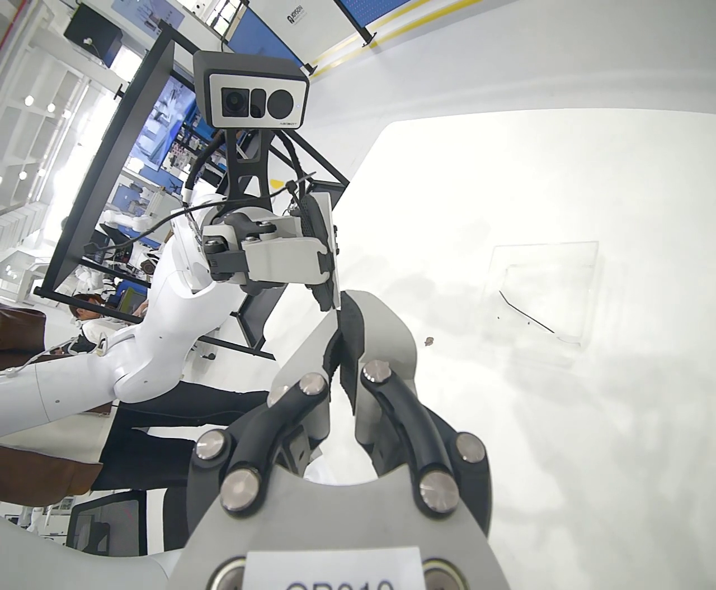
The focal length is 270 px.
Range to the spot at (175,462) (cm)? 78.4
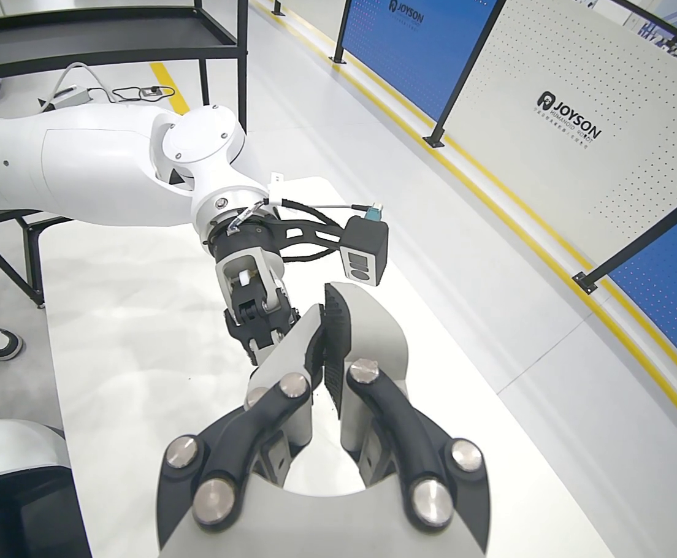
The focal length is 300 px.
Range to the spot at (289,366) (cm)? 9.5
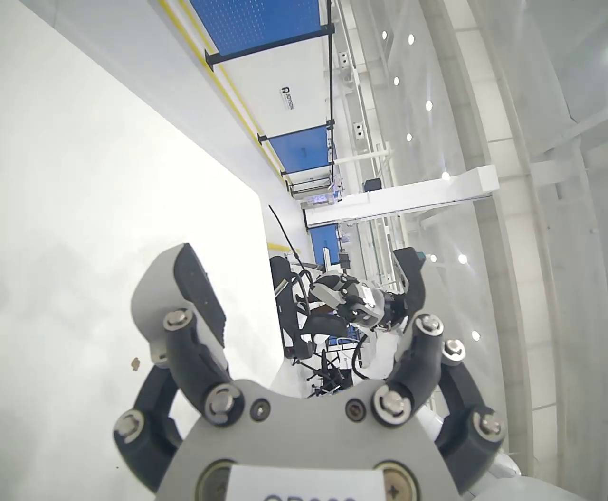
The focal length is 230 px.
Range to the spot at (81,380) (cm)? 18.4
